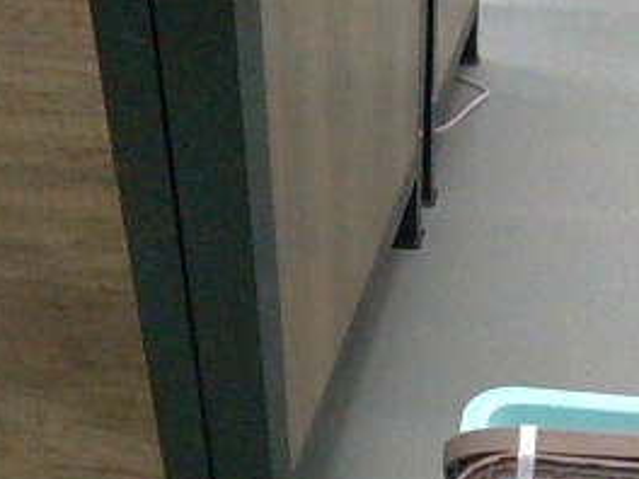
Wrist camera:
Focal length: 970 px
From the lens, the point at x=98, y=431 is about 25 inches away.
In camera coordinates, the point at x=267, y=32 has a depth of 23 inches.
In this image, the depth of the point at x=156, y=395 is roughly 24 inches.
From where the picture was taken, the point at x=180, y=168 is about 21 inches away.
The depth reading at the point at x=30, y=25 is 21 inches.
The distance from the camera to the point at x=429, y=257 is 49 inches.
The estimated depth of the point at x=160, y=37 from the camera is 20 inches.
